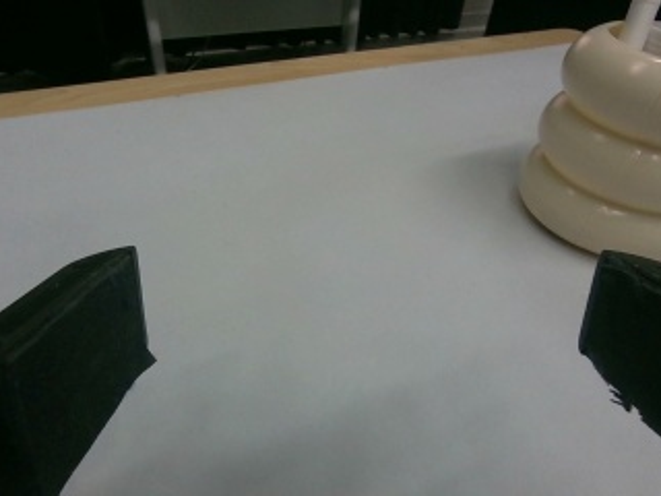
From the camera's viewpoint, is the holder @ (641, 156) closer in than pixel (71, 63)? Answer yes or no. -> Yes
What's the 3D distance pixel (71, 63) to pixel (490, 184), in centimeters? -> 167 centimeters
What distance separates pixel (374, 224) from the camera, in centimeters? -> 25 centimeters
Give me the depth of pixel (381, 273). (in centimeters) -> 23 centimeters
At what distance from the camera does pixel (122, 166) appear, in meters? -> 0.28 meters
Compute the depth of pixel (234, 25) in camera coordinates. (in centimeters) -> 165 centimeters
